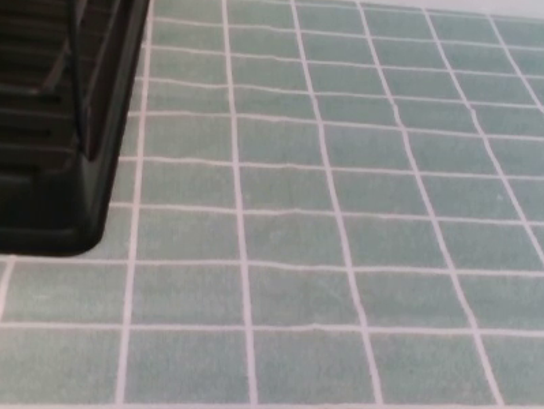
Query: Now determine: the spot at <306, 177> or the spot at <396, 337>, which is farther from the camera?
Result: The spot at <306, 177>
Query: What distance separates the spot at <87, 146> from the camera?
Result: 34.2 cm
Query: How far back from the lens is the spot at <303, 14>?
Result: 52.7 cm
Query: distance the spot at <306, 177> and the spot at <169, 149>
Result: 6.6 cm
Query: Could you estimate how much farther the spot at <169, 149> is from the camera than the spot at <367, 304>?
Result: 6.3 cm
